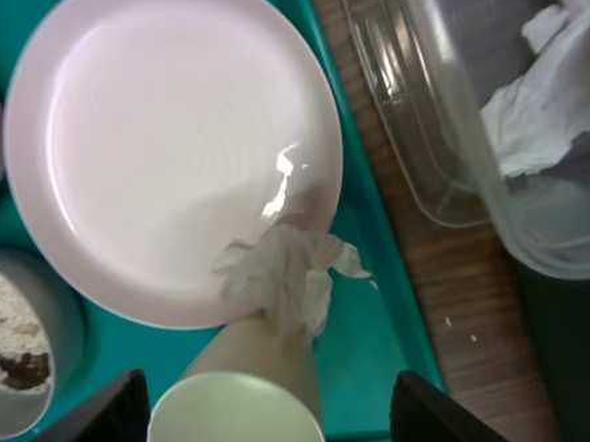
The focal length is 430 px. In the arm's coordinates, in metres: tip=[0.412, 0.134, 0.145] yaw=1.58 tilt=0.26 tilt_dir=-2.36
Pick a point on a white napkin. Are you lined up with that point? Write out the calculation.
White napkin: at (276, 270)
Spot straight below the gripper: (314, 247)
Error right in the picture: about -0.019 m
Error up in the picture: about -0.014 m
Picture right, in the arm's axes = (cos(yaw), sin(yaw)) = (cos(1.58), sin(1.58)) = (-0.009, 1.000)
Picture up, in the arm's axes = (-sin(yaw), cos(yaw)) = (-1.000, -0.009)
Move = error right * picture right + error up * picture up = -0.019 * (-0.009, 1.000) + (-0.014) * (-1.000, -0.009) = (0.014, -0.019) m
New position = tip + move = (0.412, 0.134) + (0.014, -0.019) = (0.426, 0.115) m
Length of the move = sqrt(0.014^2 + (-0.019)^2) = 0.024 m
Lined up (within 0.02 m)? 0.024 >= 0.02, so no
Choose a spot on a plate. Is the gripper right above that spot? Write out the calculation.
Plate: at (175, 140)
Spot straight below the gripper: (314, 247)
Error right in the picture: about -0.082 m
Error up in the picture: about 0.050 m
Picture right, in the arm's axes = (cos(yaw), sin(yaw)) = (cos(1.58), sin(1.58)) = (-0.009, 1.000)
Picture up, in the arm's axes = (-sin(yaw), cos(yaw)) = (-1.000, -0.009)
Move = error right * picture right + error up * picture up = -0.082 * (-0.009, 1.000) + 0.050 * (-1.000, -0.009) = (-0.049, -0.082) m
New position = tip + move = (0.412, 0.134) + (-0.049, -0.082) = (0.363, 0.052) m
Length of the move = sqrt((-0.049)^2 + (-0.082)^2) = 0.096 m
Lined up (within 0.02 m)? 0.096 >= 0.02, so no
